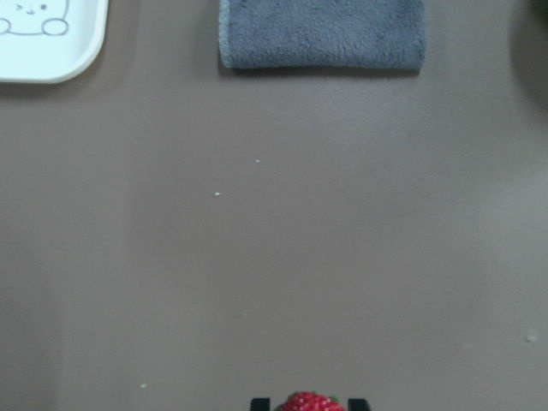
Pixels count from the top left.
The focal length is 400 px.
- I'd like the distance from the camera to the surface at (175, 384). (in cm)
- 23.0 centimetres.
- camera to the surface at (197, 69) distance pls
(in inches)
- 9.9 inches.
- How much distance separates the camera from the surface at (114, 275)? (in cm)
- 24.1 centimetres.
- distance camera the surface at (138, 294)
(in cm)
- 23.8 centimetres.
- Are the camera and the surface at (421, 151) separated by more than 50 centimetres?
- Nope.
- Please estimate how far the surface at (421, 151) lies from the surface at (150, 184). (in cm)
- 16.6 centimetres.
